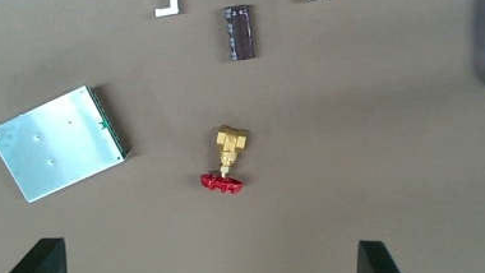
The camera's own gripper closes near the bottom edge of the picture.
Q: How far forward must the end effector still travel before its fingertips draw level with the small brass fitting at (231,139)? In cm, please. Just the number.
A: 42.2
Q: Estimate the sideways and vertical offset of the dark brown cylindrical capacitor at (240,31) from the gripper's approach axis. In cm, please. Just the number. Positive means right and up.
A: 0.7, 8.3
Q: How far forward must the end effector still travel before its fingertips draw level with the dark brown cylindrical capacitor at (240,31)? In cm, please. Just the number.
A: 40.7
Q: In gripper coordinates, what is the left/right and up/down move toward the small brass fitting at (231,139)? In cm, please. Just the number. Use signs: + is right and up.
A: -0.4, -4.5
